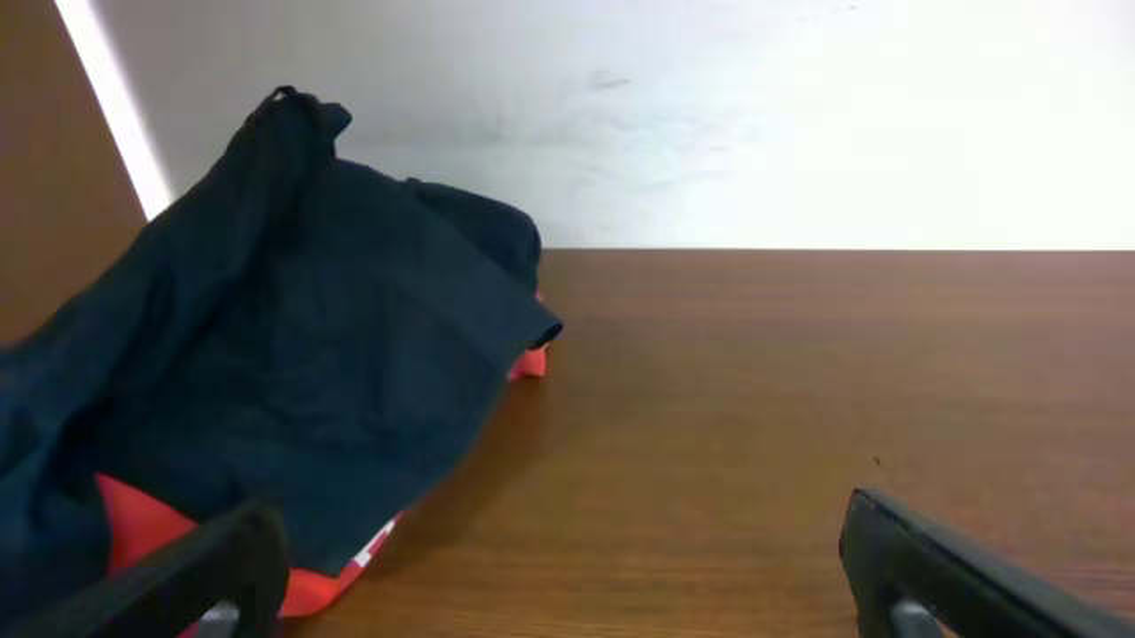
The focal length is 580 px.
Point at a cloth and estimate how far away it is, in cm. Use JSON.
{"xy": [273, 364], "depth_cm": 31.4}
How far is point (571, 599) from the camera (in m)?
0.271
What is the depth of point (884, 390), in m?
0.395
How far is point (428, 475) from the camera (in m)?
0.294
